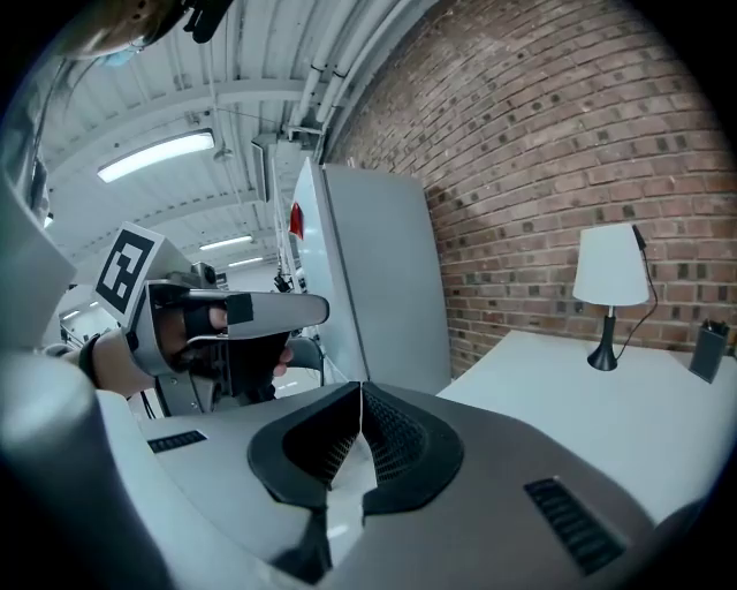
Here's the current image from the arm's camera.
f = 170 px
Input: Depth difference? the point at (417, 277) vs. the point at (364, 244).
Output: Roughly 0.122 m.
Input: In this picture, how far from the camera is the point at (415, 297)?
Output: 0.719 m.
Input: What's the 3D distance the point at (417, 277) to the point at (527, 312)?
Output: The distance is about 0.474 m.
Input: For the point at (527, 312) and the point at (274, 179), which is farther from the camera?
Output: It's the point at (274, 179).
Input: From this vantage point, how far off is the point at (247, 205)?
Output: That's 2.651 m.
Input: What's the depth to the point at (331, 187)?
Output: Roughly 0.535 m from the viewpoint.
